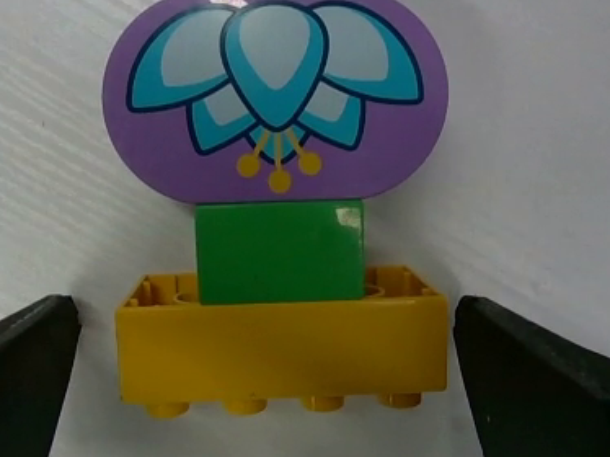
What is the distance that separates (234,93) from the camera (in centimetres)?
11.3

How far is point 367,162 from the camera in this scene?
4.61 inches

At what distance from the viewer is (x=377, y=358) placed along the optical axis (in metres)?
0.123

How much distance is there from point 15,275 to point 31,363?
0.111 ft

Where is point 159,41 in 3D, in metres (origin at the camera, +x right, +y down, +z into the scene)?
(-0.026, -0.033, 0.111)

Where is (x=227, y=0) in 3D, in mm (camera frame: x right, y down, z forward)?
(-14, -40, 111)

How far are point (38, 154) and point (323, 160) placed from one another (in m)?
0.070

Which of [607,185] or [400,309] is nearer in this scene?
[400,309]

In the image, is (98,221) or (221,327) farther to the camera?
(98,221)

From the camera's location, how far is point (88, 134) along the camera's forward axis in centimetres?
14.3

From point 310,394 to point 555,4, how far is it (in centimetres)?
10.3

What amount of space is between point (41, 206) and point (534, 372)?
0.357 ft

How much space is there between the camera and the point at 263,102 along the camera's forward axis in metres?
0.113

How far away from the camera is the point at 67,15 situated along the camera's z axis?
0.139m

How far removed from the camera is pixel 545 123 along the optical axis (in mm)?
152

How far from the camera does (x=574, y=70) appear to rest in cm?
15.1

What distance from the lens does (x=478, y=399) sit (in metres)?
0.134

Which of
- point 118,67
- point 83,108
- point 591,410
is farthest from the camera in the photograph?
point 83,108

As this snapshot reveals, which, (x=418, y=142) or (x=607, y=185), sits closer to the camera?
(x=418, y=142)

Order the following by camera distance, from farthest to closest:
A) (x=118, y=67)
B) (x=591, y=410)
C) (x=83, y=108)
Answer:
(x=83, y=108), (x=118, y=67), (x=591, y=410)

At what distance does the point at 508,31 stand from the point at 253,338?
0.090 metres

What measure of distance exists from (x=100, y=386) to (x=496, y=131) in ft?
0.365

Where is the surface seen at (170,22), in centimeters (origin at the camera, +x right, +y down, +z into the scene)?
(-2.4, -3.6, 11.1)
